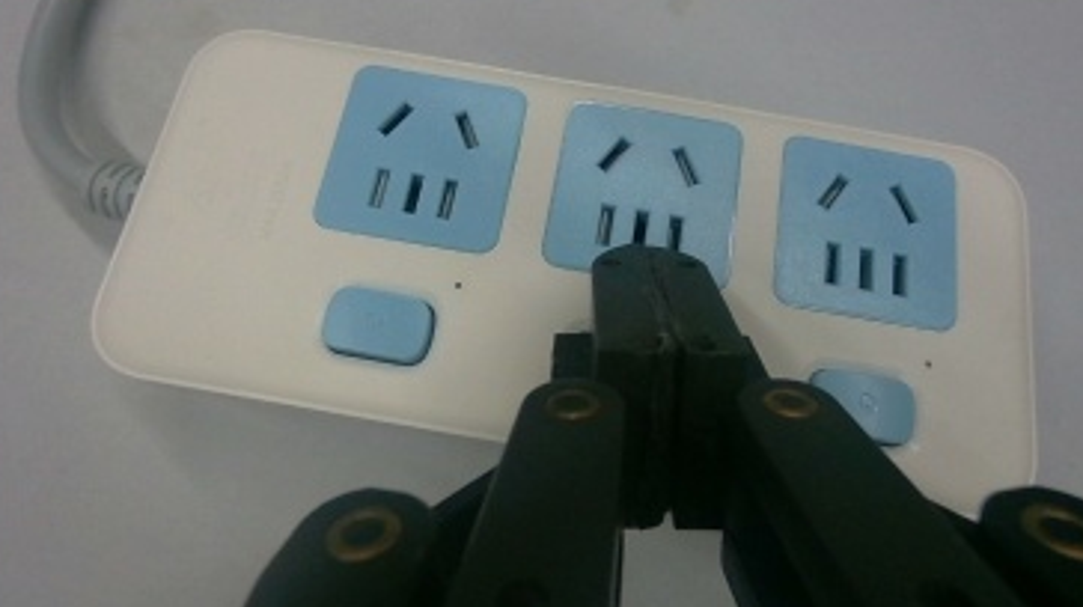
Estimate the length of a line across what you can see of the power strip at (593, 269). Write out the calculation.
True span ≈ 16.5 cm
Opposite edges: (137, 196), (1030, 340)
Apparent span = √((1030 − 137)² + (340 − 196)²) = 905 px
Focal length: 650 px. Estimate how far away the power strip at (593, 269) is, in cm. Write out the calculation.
Distance from the camera = focal length × true span / apparent span = 650 × 16.5 / 905 = 11.9 cm
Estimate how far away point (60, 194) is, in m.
0.149
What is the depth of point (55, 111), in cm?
14.2
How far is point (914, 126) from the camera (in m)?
0.163
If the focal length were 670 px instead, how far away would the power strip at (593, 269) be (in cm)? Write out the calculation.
Distance from the camera = focal length × true span / apparent span = 670 × 16.5 / 905 = 12.2 cm
